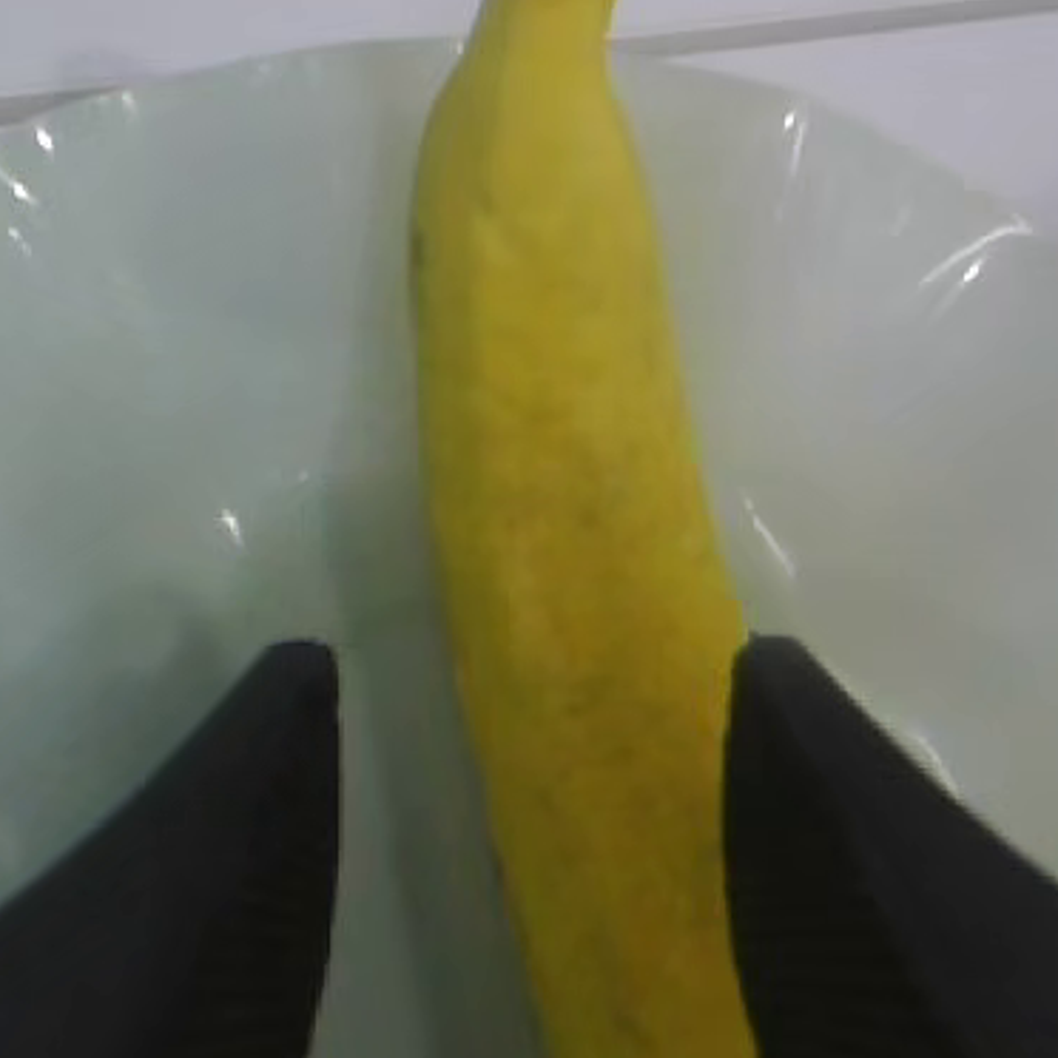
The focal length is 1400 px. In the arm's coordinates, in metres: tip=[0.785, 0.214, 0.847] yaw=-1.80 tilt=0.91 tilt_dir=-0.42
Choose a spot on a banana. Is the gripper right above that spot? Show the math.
Banana: pixel (567, 536)
Going straight down, the gripper lands at: (392, 888)
Error right in the image ≈ 0.015 m
Error up in the image ≈ 0.038 m
Image right, in the arm's axes = (cos(yaw), sin(yaw)) = (cos(-1.80), sin(-1.80)) = (-0.227, -0.974)
Image up, in the arm's axes = (-sin(yaw), cos(yaw)) = (0.974, -0.227)
Move = error right · image right + error up · image up = 0.015 · (-0.227, -0.974) + 0.038 · (0.974, -0.227) = (0.034, -0.023) m
Target = tip + move = (0.785, 0.214) + (0.034, -0.023) = (0.819, 0.191) m
Distance to move = √(0.034² + (-0.023)²) = 0.041 m
Lined up (within 0.02 m)? 0.041 ≥ 0.02, so no
